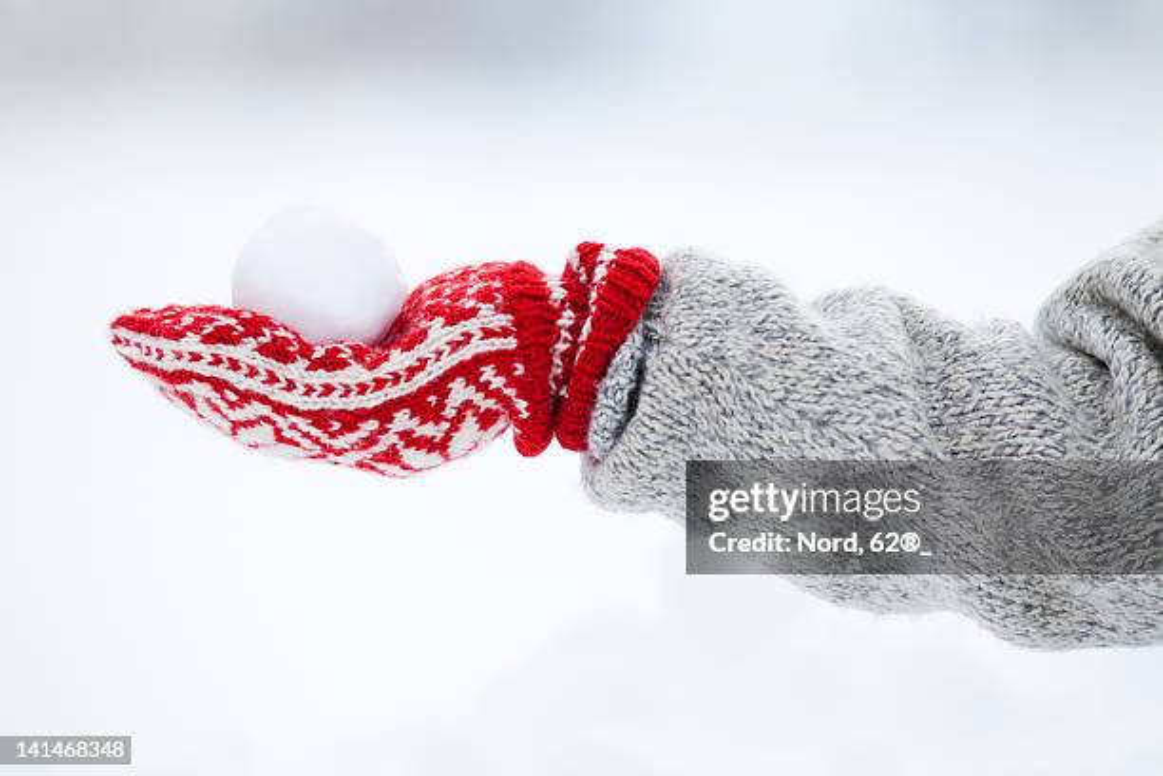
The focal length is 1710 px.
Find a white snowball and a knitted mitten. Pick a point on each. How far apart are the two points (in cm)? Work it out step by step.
White snowball: pixel (320, 276), depth ≈ 78.0 cm
Knitted mitten: pixel (417, 366), depth ≈ 76.9 cm
Gap in the image plane ≈ 6.1 cm
Depth gap = 78.0 − 76.9 = 1.1 cm
Total distance = √(gap in the image plane² + depth gap²) = √(6.1² + 1.1²) = 6.2 cm
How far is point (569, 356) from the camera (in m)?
0.78
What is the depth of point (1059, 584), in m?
0.74
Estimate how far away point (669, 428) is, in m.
0.76
